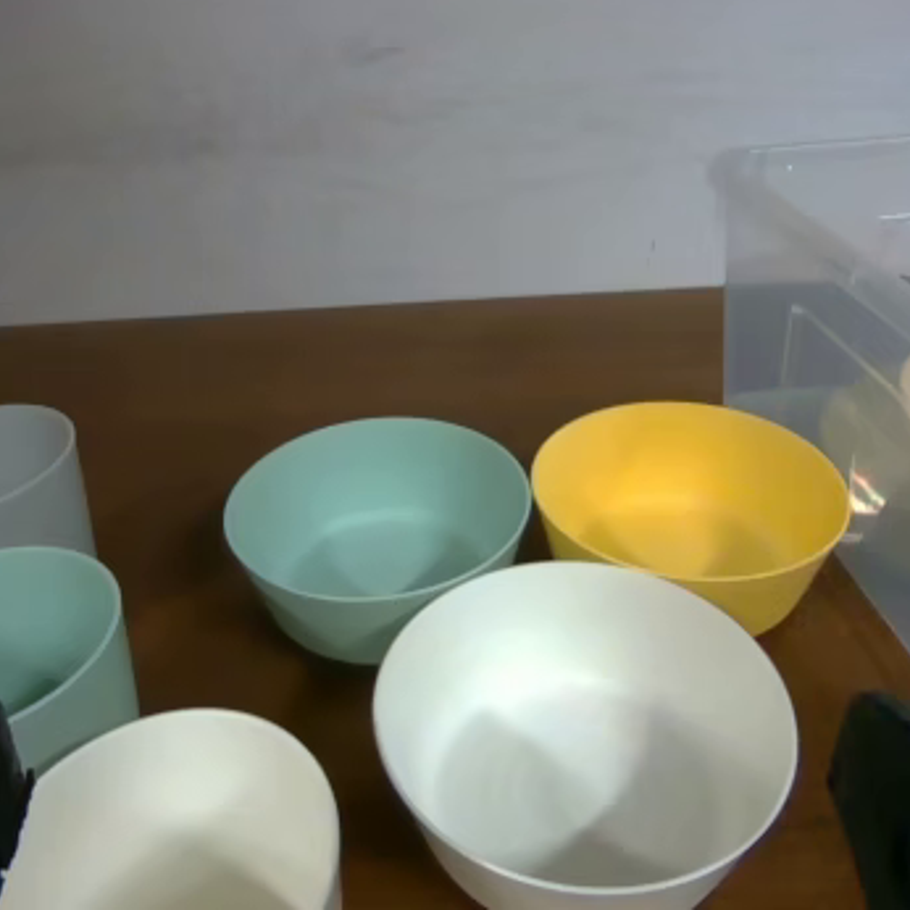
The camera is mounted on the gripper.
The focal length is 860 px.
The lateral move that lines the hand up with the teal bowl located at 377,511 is 2.8 centimeters to the left.
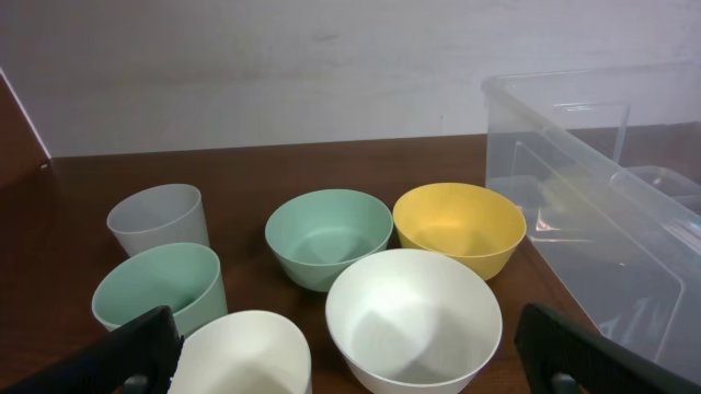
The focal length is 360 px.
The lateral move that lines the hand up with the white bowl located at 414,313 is 5.0 centimeters to the right.
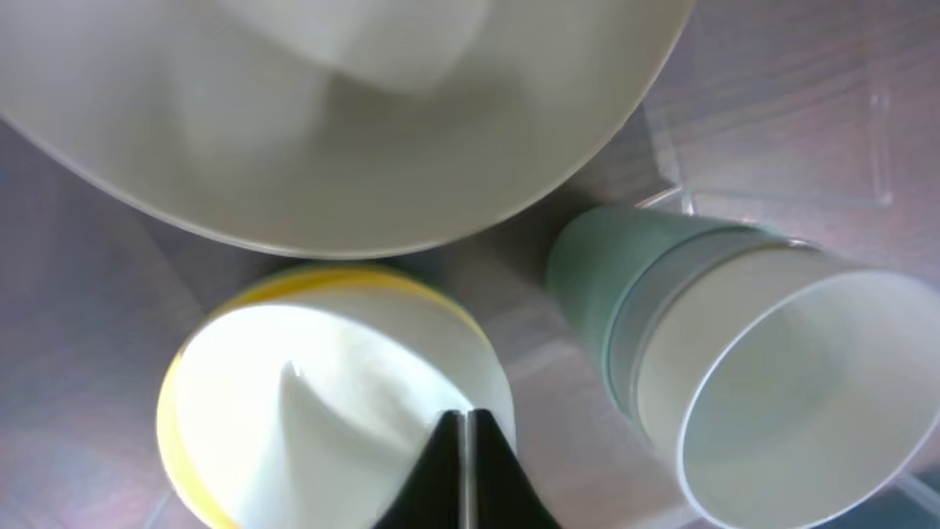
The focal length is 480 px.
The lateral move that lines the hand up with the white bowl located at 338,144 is 4.7 centimeters to the left.
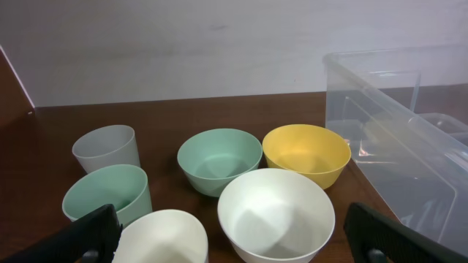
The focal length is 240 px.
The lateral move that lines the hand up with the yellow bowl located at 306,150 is 11.6 centimeters to the right.
